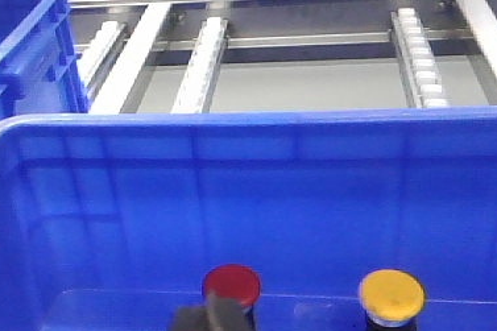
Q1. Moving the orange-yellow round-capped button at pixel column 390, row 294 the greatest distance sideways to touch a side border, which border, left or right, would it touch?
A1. left

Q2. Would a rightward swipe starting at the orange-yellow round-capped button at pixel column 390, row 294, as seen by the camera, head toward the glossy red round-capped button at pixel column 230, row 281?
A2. no

